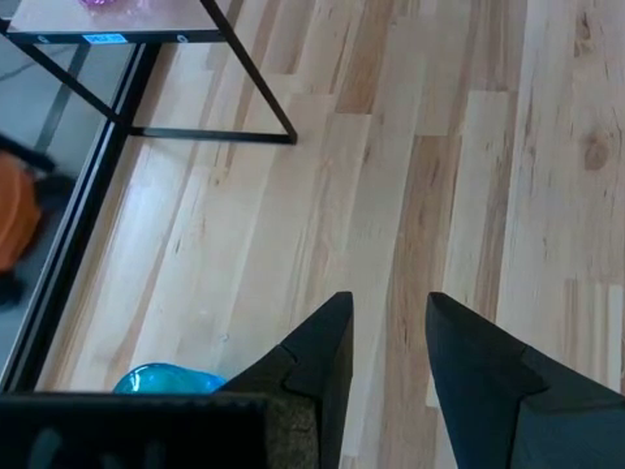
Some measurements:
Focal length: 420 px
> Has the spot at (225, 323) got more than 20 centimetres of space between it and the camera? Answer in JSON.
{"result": true}
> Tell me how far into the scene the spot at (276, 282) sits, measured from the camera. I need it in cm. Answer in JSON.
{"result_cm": 38.1}
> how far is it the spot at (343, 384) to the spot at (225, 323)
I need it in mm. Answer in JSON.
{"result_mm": 319}
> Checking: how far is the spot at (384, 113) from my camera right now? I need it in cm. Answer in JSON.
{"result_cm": 39.9}
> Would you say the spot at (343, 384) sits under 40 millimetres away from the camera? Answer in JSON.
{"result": false}
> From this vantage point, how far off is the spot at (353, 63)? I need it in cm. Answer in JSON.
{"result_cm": 42.9}
